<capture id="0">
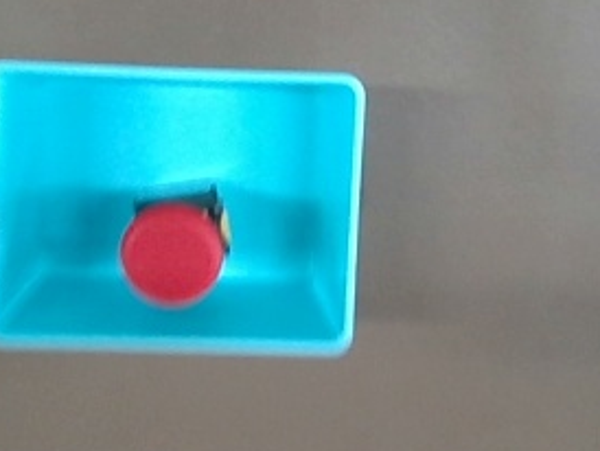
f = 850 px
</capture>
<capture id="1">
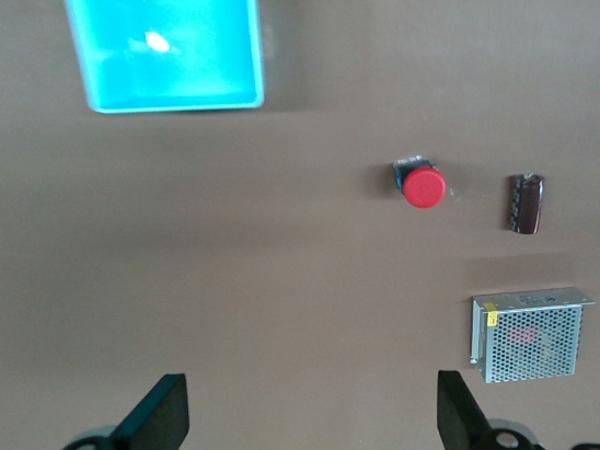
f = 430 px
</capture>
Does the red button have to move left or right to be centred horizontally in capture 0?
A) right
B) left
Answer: A)
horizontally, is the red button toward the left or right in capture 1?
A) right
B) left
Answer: A)
